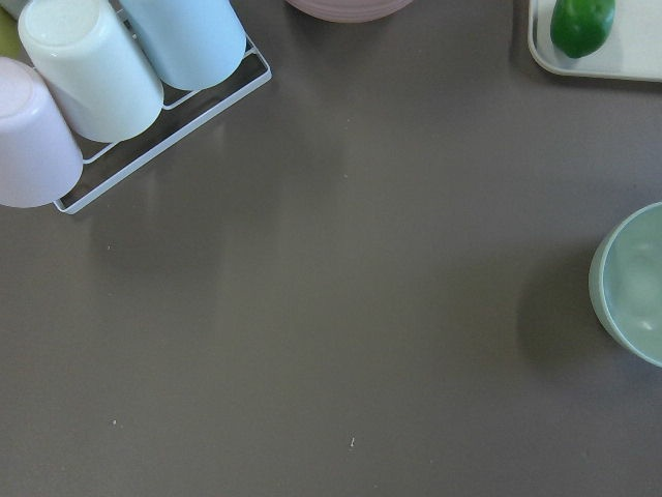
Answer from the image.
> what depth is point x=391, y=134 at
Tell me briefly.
The distance from the camera to point x=391, y=134 is 0.441 metres.
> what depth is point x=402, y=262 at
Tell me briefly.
The distance from the camera to point x=402, y=262 is 0.430 metres.
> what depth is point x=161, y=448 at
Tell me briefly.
The distance from the camera to point x=161, y=448 is 0.415 metres.
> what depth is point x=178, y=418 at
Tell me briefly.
The distance from the camera to point x=178, y=418 is 0.417 metres.
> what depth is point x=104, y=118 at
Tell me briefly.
The distance from the camera to point x=104, y=118 is 0.332 metres.
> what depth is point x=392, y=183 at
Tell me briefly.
The distance from the camera to point x=392, y=183 is 0.437 metres.
